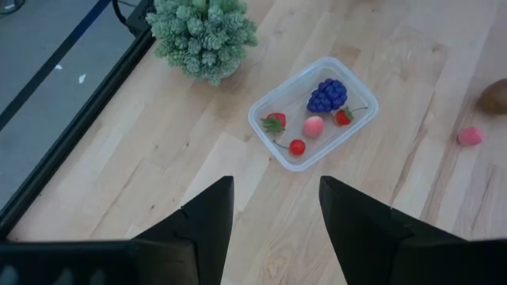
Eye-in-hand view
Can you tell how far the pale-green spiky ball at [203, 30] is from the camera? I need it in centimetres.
about 33.9 cm

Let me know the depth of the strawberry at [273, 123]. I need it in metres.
about 0.398 m

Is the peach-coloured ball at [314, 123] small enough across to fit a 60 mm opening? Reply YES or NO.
YES

